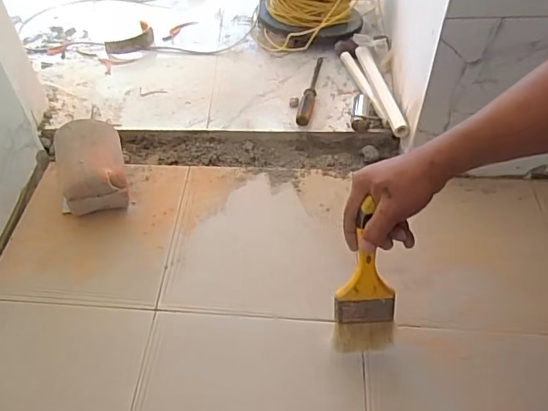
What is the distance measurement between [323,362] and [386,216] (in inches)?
9.73

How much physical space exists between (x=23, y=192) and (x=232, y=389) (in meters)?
0.495

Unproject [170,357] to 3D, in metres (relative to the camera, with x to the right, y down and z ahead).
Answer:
(-0.143, 0.210, 0.663)

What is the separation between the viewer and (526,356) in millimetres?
661

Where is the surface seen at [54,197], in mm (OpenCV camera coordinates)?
(-383, -14, 826)

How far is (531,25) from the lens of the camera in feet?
2.156

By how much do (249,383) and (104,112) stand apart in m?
0.594

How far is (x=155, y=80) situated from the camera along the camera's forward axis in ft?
3.321

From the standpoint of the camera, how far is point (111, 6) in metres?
1.218

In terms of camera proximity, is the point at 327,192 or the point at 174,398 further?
the point at 327,192

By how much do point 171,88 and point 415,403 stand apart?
72.7 centimetres

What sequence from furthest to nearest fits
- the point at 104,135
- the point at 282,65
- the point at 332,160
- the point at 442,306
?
1. the point at 282,65
2. the point at 332,160
3. the point at 104,135
4. the point at 442,306

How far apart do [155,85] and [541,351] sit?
2.692 ft

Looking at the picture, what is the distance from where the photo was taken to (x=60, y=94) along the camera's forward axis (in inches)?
38.80

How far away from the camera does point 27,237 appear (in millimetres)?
782

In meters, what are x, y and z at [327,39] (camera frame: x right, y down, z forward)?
(0.114, -0.355, 1.043)

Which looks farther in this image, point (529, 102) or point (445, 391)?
point (445, 391)

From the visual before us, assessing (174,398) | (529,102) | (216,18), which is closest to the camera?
(529,102)

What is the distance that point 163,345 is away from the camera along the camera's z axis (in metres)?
0.672

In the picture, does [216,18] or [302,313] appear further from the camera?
[216,18]

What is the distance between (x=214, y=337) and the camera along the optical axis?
680 millimetres

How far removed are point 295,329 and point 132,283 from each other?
0.832 feet

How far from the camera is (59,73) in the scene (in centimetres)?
103.2
